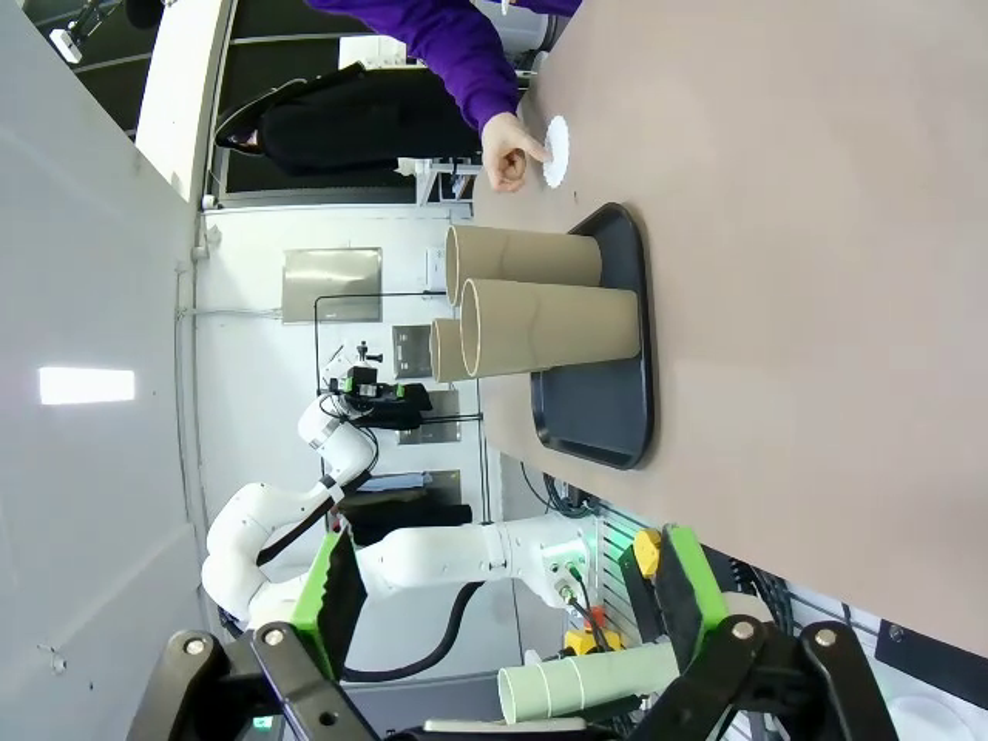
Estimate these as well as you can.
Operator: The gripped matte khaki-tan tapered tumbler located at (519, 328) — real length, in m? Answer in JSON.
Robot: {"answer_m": 0.166}
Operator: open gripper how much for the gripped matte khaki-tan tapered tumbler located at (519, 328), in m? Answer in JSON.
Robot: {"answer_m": 0.072}
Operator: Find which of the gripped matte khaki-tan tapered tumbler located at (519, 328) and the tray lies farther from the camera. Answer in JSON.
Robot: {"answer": "tray"}
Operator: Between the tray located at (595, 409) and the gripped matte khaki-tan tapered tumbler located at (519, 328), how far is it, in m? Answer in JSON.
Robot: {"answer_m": 0.201}
